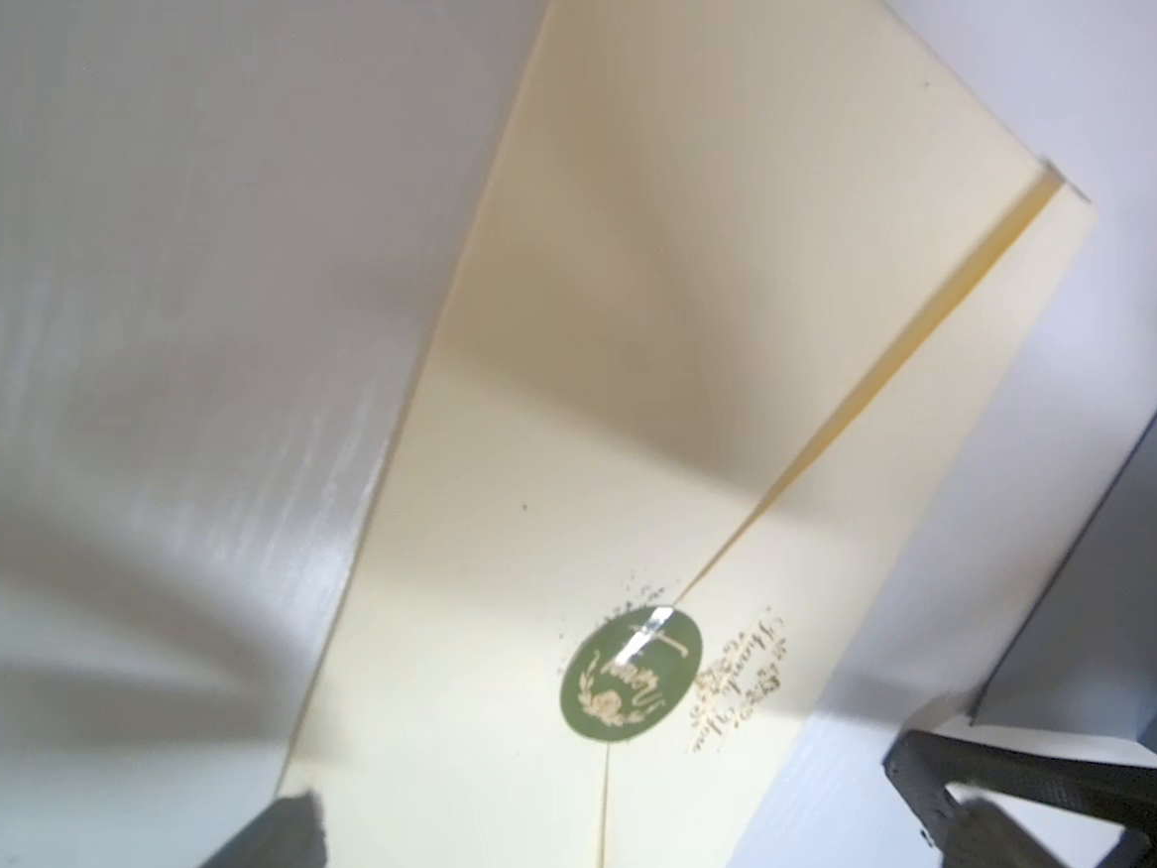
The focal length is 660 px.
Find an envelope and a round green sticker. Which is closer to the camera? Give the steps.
Envelope: at (773, 243), depth ≈ 10.5 cm
Round green sticker: at (635, 665), depth ≈ 12.9 cm
Comparison: 10.5 < 12.9
Closer: envelope
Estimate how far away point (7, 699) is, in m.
0.088
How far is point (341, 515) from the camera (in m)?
0.096
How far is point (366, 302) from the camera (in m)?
0.086
